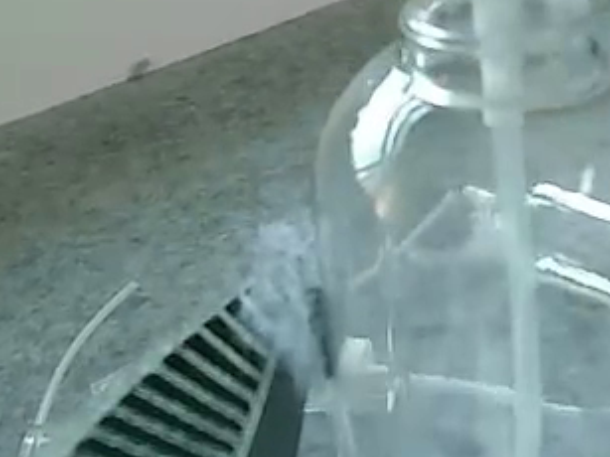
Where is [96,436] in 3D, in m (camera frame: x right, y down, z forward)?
(-0.022, 0.022, 0.100)

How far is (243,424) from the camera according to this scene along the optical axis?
0.340 ft

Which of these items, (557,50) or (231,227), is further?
(231,227)

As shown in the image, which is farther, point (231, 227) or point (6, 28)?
point (6, 28)

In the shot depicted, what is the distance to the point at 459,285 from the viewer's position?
114 millimetres

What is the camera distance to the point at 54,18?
48.0 centimetres

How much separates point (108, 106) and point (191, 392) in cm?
41.1

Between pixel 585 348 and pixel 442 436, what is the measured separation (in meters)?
0.024

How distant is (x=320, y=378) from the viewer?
12.2cm

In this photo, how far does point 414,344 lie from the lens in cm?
12.0

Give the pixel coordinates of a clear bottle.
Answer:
(491, 247)

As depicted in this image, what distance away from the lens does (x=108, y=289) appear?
1.202 ft

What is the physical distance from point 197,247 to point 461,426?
267 mm

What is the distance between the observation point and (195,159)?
1.437ft

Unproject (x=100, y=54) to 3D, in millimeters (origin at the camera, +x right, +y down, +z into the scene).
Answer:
(-114, -97, 503)

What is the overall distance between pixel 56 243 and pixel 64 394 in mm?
95

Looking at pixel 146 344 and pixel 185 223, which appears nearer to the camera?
pixel 146 344

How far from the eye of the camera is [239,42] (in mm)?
543
